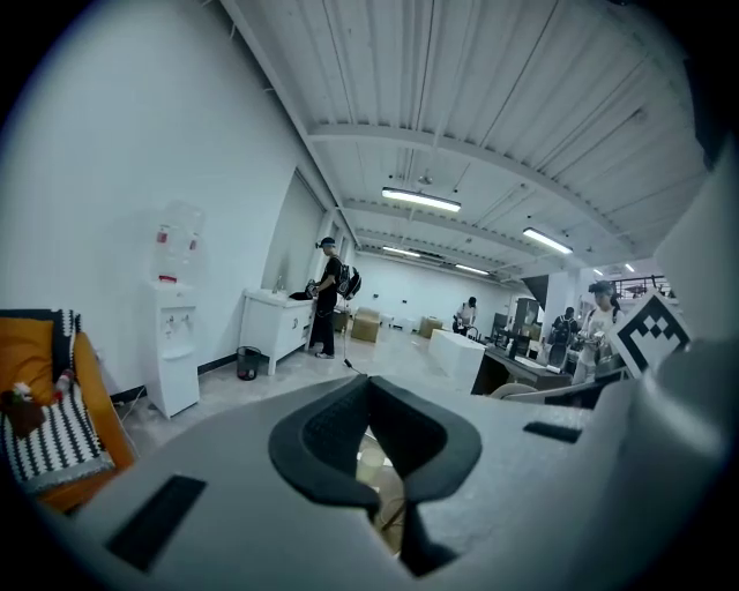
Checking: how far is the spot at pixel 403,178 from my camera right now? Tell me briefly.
I'd estimate 2.45 m.
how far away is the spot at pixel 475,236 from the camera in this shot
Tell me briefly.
Somewhere near 3.31 m.
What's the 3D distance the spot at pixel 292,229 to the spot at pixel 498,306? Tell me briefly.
~5.52 m
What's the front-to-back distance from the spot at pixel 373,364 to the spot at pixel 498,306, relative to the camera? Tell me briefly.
That's about 1.78 m.
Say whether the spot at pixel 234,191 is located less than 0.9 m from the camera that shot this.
Nope.
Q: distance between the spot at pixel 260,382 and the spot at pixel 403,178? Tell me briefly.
approx 3.29 m
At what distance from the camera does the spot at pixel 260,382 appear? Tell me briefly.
The camera is 1.41 m from the spot at pixel 260,382.
